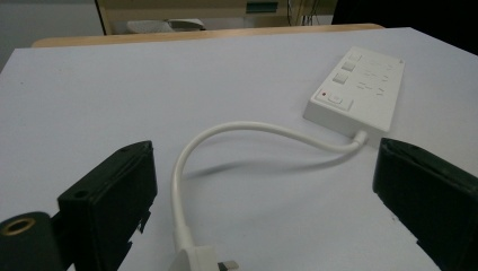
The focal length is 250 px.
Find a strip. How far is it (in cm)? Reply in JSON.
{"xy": [359, 87], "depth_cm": 29.9}
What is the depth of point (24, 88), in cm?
27.7
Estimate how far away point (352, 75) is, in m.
0.322
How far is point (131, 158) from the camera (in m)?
0.078
